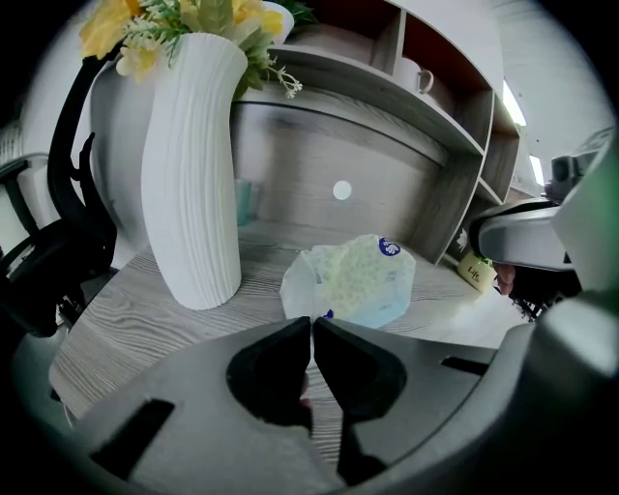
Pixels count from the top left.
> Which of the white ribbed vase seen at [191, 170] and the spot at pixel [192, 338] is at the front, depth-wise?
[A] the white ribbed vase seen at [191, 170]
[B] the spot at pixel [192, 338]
A
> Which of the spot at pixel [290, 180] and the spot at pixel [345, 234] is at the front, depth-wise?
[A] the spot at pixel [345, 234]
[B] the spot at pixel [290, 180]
B
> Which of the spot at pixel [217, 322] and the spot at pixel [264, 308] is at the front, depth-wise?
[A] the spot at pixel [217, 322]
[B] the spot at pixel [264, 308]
A
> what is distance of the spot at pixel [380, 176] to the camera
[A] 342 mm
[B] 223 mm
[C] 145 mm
A
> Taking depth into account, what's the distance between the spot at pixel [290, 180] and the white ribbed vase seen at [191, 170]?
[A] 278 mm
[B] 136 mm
A
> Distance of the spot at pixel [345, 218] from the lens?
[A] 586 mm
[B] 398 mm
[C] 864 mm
B
